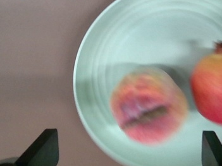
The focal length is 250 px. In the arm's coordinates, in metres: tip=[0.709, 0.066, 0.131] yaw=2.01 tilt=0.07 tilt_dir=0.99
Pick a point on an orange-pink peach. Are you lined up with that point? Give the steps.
Orange-pink peach: at (149, 105)
Where the gripper would land: (133, 98)
Offset right in the picture ~ 0.014 m
Offset up in the picture ~ -0.007 m
Picture right, in the arm's axes = (cos(yaw), sin(yaw)) = (cos(2.01), sin(2.01)) = (-0.425, 0.905)
Picture up, in the arm's axes = (-sin(yaw), cos(yaw)) = (-0.905, -0.425)
Move = offset right * picture right + offset up * picture up = 0.014 * (-0.425, 0.905) + (-0.007) * (-0.905, -0.425) = (0.000, 0.016) m
Goal = tip + move = (0.709, 0.066) + (0.000, 0.016) = (0.709, 0.082) m
Distance to move = sqrt(0.000**2 + 0.016**2) = 0.016 m
Lined up (within 0.02 m)? 0.016 < 0.02, so yes
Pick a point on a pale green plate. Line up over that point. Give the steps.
Pale green plate: at (134, 33)
Where the gripper would land: (133, 98)
Offset right in the picture ~ 0.001 m
Offset up in the picture ~ 0.055 m
Picture right, in the arm's axes = (cos(yaw), sin(yaw)) = (cos(2.01), sin(2.01)) = (-0.425, 0.905)
Picture up, in the arm's axes = (-sin(yaw), cos(yaw)) = (-0.905, -0.425)
Move = offset right * picture right + offset up * picture up = 0.001 * (-0.425, 0.905) + 0.055 * (-0.905, -0.425) = (-0.050, -0.022) m
Goal = tip + move = (0.709, 0.066) + (-0.050, -0.022) = (0.659, 0.044) m
Distance to move = sqrt((-0.050)**2 + (-0.022)**2) = 0.055 m
Already lined up (within 0.02 m)? 0.055 >= 0.02, so no
